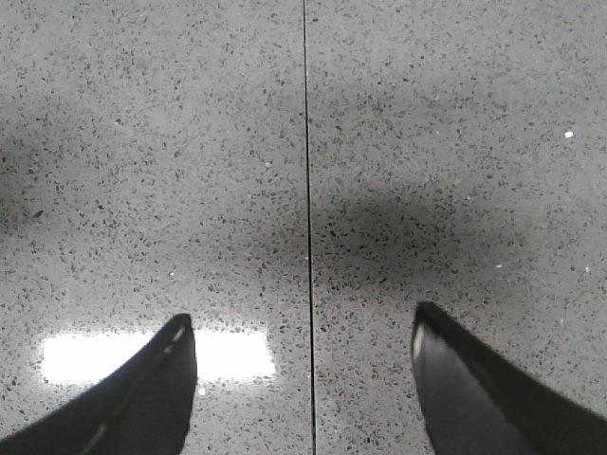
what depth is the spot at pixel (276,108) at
Maybe 27.9cm.
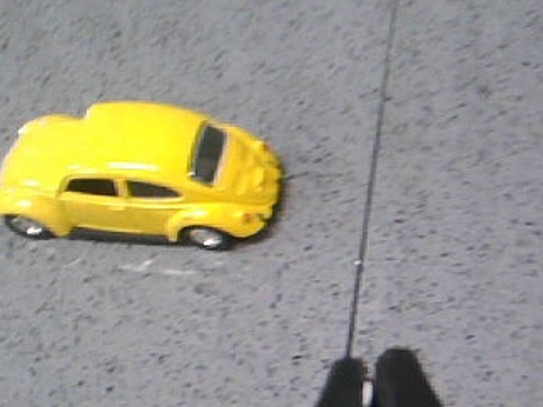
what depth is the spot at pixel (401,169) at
Maybe 32.2cm.
